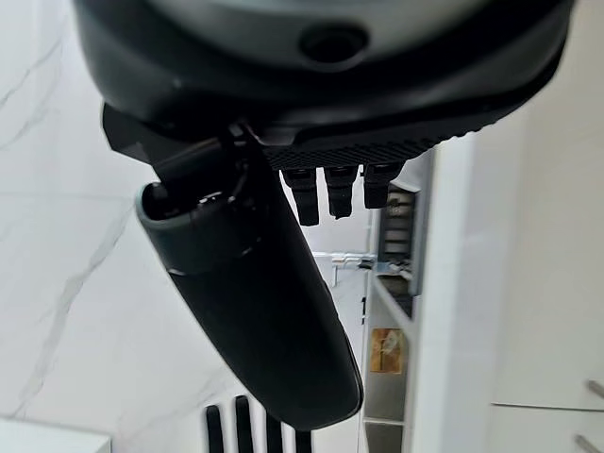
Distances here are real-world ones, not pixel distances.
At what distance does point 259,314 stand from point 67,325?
1.094 m

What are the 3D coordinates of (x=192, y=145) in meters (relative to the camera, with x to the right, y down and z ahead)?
(-0.022, -0.018, 0.056)

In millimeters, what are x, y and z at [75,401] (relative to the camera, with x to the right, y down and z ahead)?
(-710, 519, 887)

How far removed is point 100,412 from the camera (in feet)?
2.900

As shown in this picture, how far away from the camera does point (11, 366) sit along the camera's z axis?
88.9 centimetres

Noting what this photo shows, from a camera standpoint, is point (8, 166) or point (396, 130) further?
point (8, 166)

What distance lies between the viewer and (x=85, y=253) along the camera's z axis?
843 mm

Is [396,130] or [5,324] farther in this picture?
[5,324]

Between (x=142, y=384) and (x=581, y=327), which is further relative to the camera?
(x=142, y=384)

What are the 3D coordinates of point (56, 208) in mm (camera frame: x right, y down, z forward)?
(-725, -82, 838)

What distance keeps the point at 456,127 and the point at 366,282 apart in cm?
76.8

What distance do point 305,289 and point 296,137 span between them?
0.123 ft

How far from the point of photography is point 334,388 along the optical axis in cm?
8.6

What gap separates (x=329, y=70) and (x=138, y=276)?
937 millimetres

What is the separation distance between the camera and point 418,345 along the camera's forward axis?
0.273 metres

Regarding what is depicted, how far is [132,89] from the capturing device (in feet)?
0.165

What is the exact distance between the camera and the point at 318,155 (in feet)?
0.242

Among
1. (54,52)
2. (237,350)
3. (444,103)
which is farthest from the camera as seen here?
(54,52)

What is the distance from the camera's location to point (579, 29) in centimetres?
26.2

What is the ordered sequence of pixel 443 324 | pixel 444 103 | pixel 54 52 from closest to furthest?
pixel 444 103, pixel 443 324, pixel 54 52

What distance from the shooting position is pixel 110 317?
85.5cm

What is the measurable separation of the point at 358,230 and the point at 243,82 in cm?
76.8

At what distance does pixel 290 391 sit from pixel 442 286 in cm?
21.6
